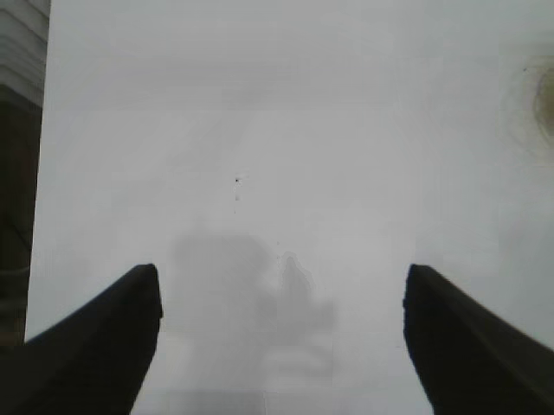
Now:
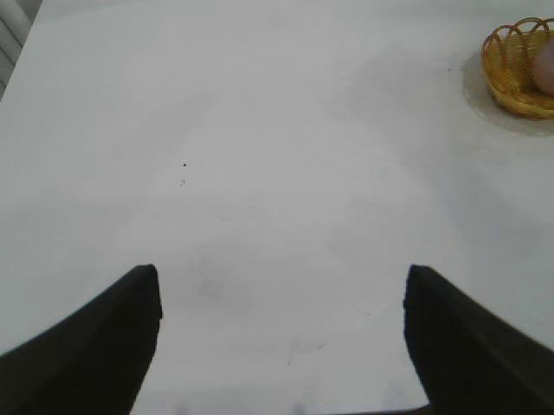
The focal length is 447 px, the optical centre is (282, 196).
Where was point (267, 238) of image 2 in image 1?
[316, 267]
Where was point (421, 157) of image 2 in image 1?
[472, 190]
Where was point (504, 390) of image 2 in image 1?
on the gripper
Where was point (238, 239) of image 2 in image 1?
[289, 266]
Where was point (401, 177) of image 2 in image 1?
[447, 212]
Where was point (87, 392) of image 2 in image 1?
on the gripper
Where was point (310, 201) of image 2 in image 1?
[357, 232]
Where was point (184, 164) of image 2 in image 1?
[236, 179]
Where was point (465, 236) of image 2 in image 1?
[497, 283]
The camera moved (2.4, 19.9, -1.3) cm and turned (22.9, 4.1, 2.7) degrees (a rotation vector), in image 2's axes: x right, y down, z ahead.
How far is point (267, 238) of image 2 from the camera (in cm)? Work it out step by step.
Match in image 1: (316, 267)
Lens distortion: small
With the camera's turn undone = (316, 267) rotated by (-22.9, -4.1, -2.7) degrees = (295, 473)
Shift in y = 473 - 238 = 235 px
Pixels from centre = 473 - 196 = 277 px
Depth = (focal length * move down - pixels from centre * move ahead) / shift = (447 * 19.9 - 277 * (-1.3)) / 235 = (8895.3 - (-360.1)) / 235 = 9255.4 / 235 = 39.4 cm
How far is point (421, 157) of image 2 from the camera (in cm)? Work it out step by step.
Match in image 1: (472, 190)
Lens distortion: small
With the camera's turn undone = (472, 190) rotated by (-22.9, -4.1, -2.7) degrees = (451, 366)
Shift in y = 366 - 157 = 209 px
Pixels from centre = 366 - 196 = 170 px
Depth = (focal length * move down - pixels from centre * move ahead) / shift = (447 * 19.9 - 170 * (-1.3)) / 209 = (8895.3 - (-221)) / 209 = 9116.3 / 209 = 43.6 cm
